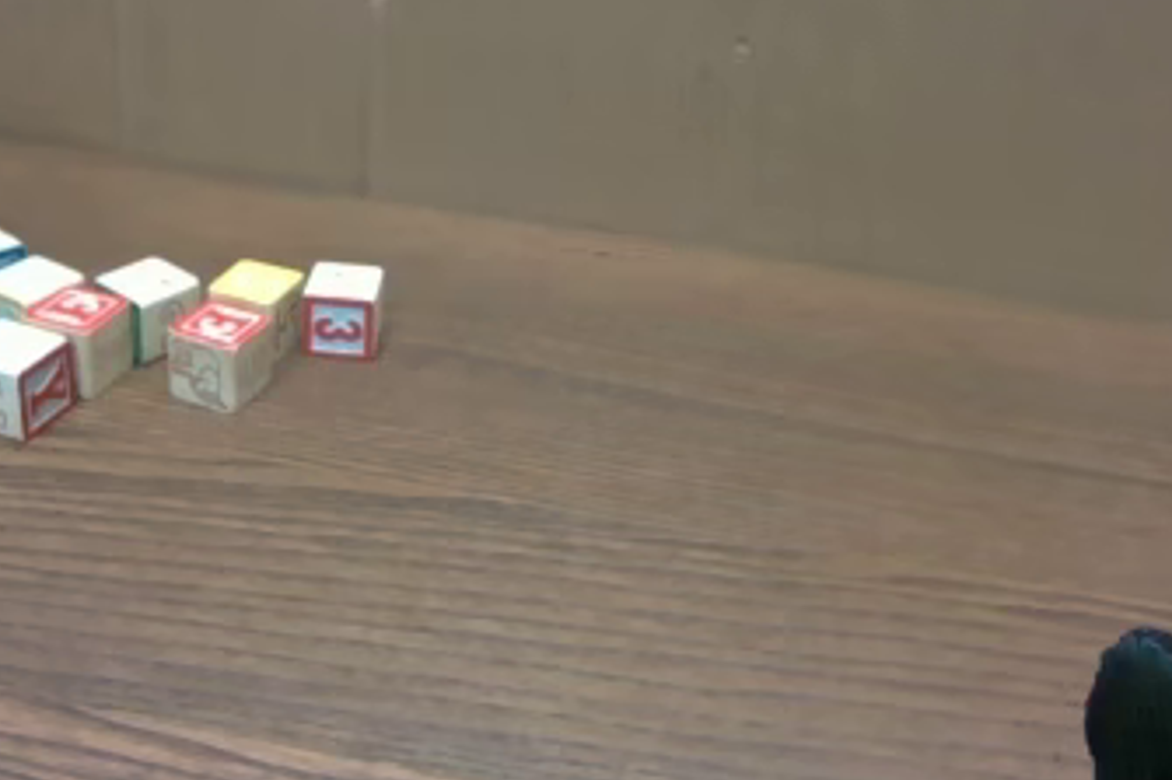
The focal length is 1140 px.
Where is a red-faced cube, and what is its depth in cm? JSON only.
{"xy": [344, 285], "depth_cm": 47.5}
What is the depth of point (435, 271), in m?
0.57
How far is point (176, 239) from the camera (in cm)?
56.5
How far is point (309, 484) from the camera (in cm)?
40.2
